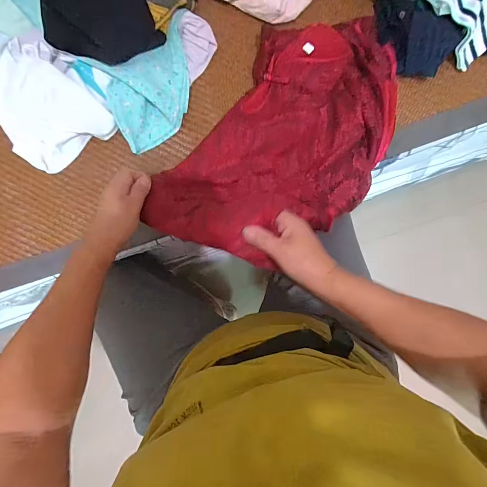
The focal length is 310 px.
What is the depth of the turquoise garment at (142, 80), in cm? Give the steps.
Edges: (74, 67), (181, 16)
Physical size ≈ 20.4 cm
Apparent size = √((181 − 74)² + (67 − 16)²) = 119 px
Depth = focal length × physical size ÷ apparent size = 310 × 20.4 ÷ 119 = 53.1 cm
